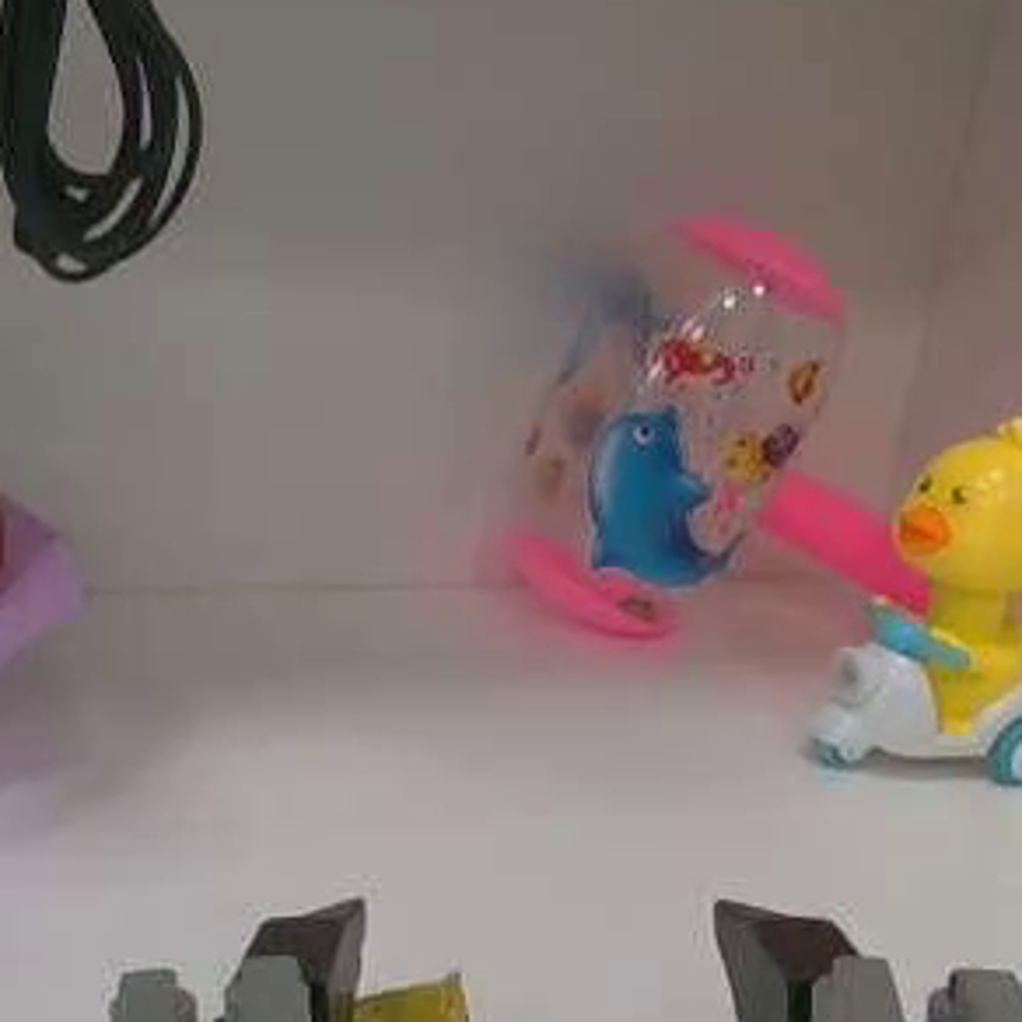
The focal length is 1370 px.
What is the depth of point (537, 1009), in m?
0.32
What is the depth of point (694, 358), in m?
0.53
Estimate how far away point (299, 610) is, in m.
0.56
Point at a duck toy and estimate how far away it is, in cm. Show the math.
Pixel: (939, 684)
Opposite edges: (931, 756), (954, 445)
Size in pixels = sqrt((954 - 931)**2 + (756 - 445)**2) = 312 px
Real size ~ 10.5 cm
Depth = focal length * real size / size in pixels = 1370 * 10.5 / 312 = 46.1 cm
